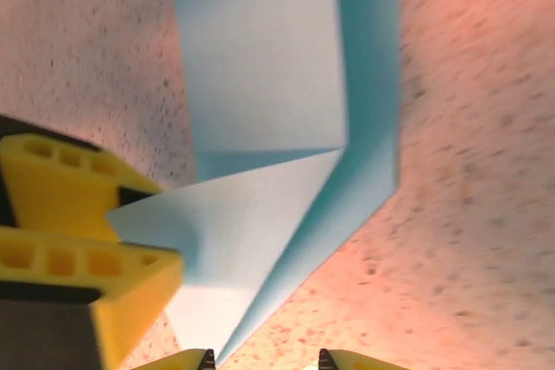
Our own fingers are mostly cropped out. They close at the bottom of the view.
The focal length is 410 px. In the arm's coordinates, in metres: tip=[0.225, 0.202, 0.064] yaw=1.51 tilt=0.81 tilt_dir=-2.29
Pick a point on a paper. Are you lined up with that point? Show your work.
Paper: at (291, 45)
Going straight down, the gripper lands at: (376, 319)
Offset right in the image ≈ -0.032 m
Offset up in the image ≈ 0.101 m
Image right, in the arm's axes = (cos(yaw), sin(yaw)) = (cos(1.51), sin(1.51)) = (0.061, 0.998)
Image up, in the arm's axes = (-sin(yaw), cos(yaw)) = (-0.998, 0.061)
Move = offset right × image right + offset up × image up = -0.032 × (0.061, 0.998) + 0.101 × (-0.998, 0.061) = (-0.103, -0.026) m
New position = tip + move = (0.225, 0.202) + (-0.103, -0.026) = (0.122, 0.176) m
Distance to move = √((-0.103)² + (-0.026)²) = 0.106 m
Lined up (within 0.02 m)? 0.106 ≥ 0.02, so no
